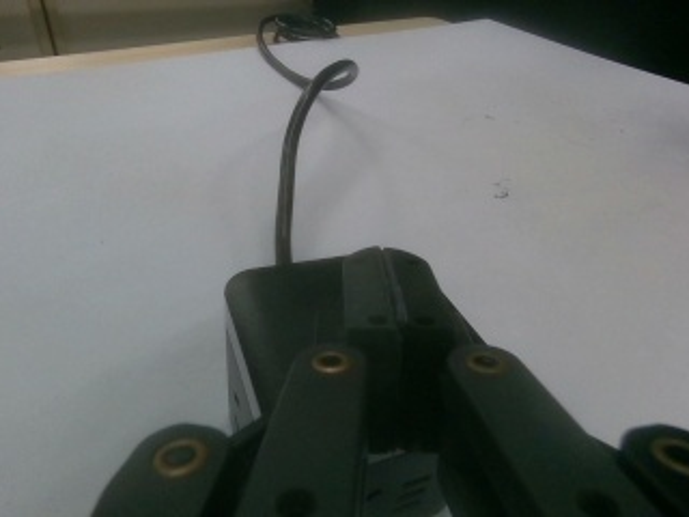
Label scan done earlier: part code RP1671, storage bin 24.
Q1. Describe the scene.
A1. A dark gripper is closed in front of a dark, boxy device on a white surface. A dark cord runs from the device toward the back, looping along the way and ending in a bundle near a light wood-coloured edge.

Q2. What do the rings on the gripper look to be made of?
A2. Brass-coloured metal

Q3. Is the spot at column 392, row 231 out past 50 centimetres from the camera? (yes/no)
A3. No

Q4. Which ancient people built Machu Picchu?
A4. Machu Picchu was built by the Inca.

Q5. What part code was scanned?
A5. The scanned part code was RP1671.

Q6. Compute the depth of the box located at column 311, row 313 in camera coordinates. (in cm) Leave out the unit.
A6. 10.6

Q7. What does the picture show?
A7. It shows a dark gripper at a boxy device with a cord, resting on a white surface.

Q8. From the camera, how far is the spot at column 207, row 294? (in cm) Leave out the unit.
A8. 20.6

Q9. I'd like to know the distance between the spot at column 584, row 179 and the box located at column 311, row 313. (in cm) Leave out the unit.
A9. 30.3

